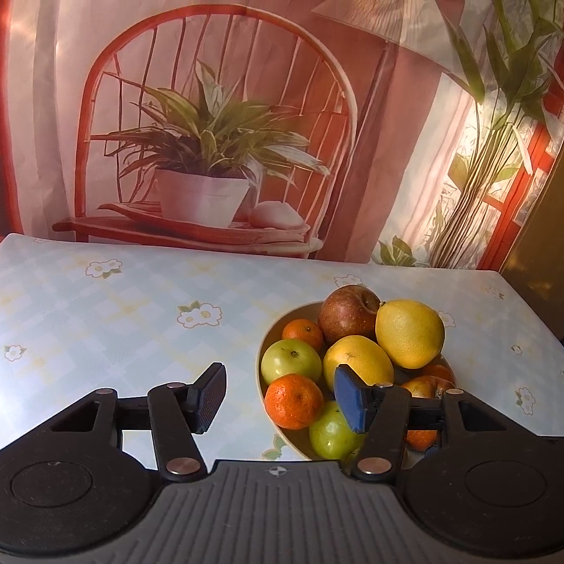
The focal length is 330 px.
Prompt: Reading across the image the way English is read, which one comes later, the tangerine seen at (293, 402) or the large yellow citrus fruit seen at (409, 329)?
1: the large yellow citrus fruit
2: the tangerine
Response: 1

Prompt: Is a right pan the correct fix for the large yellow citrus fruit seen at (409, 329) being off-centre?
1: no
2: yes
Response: 2

